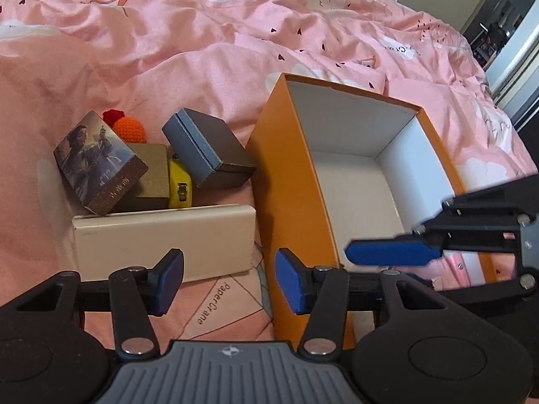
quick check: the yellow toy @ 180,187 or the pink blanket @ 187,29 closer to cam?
yellow toy
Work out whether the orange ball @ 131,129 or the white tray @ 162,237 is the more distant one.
orange ball
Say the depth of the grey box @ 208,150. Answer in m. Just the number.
0.262
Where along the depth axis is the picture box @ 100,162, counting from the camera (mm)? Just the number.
225
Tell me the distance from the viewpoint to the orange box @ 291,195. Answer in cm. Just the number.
25.1
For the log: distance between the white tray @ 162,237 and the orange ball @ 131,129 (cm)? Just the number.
11.8
